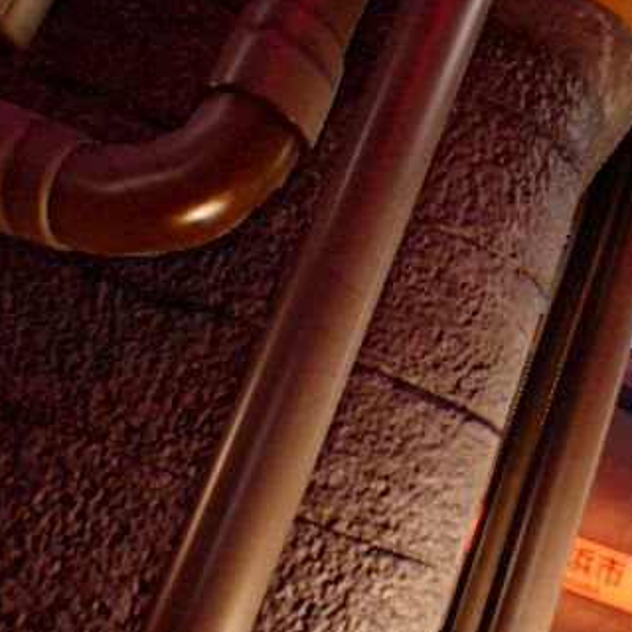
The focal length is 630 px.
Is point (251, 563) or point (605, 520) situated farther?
point (605, 520)

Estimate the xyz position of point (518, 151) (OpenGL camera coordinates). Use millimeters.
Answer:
(552, 436, -1713)

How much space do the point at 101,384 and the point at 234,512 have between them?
1.93 feet

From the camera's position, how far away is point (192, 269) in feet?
5.32

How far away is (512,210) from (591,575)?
18411 millimetres

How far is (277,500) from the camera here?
1134 mm

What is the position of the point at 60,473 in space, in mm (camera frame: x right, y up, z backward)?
(-573, -366, -1487)

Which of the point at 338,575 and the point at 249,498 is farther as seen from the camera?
the point at 338,575

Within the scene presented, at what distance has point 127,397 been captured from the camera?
153cm

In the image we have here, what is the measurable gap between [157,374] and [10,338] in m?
0.35

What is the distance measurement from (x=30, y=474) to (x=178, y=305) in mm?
510

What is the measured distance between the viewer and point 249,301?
1588 millimetres

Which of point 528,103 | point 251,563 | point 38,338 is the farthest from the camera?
point 528,103

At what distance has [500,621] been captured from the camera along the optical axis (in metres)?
1.73

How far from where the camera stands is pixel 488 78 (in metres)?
1.76

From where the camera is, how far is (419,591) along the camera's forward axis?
1.43 m

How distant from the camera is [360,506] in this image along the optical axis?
4.72 feet

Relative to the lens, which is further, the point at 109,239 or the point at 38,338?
the point at 38,338

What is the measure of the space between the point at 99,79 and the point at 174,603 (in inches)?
52.5

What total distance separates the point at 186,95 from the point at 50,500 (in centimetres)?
106

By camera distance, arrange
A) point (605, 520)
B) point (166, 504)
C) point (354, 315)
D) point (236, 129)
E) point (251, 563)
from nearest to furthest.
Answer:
point (251, 563)
point (354, 315)
point (236, 129)
point (166, 504)
point (605, 520)

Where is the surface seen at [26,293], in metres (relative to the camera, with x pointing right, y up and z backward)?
(-0.68, 0.04, -1.62)

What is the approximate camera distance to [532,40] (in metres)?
1.79
